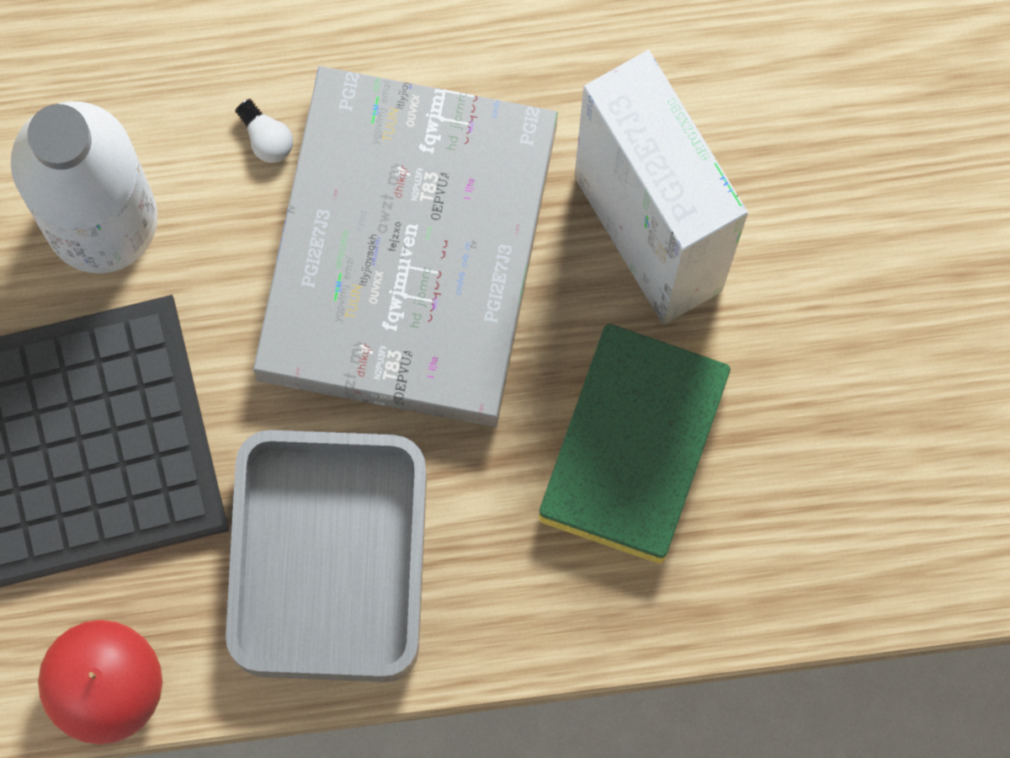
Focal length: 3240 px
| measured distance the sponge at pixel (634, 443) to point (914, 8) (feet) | 1.0 |
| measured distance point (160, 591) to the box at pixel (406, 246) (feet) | 0.7 |
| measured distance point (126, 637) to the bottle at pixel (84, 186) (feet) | 0.8 |
